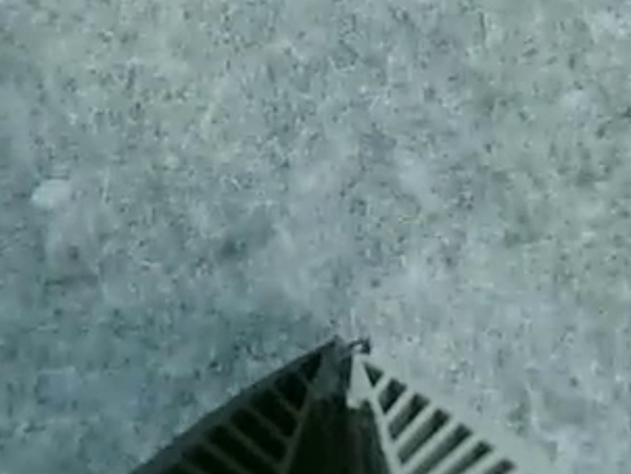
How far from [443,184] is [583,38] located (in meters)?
0.032

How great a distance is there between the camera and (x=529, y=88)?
5.65 inches

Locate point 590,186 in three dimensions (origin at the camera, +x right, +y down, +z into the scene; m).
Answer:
(0.042, -0.008, 0.140)

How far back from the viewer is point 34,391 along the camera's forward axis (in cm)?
14.9

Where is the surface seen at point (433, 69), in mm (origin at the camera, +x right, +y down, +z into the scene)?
(18, -26, 146)

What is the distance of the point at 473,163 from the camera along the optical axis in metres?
0.143

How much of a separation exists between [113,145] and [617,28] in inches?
3.19

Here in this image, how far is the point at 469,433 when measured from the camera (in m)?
0.104

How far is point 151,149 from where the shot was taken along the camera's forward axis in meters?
0.152

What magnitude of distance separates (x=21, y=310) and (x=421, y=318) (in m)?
0.062

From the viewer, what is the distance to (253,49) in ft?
0.498

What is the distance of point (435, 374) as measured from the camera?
0.140m

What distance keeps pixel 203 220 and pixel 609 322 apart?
2.51 inches

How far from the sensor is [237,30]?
15.3 centimetres

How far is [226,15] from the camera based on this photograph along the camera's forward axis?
15.3 centimetres

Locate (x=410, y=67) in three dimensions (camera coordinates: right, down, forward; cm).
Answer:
(1.5, -2.7, 14.7)

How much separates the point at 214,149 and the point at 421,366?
0.154 feet

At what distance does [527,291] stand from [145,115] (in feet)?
0.217
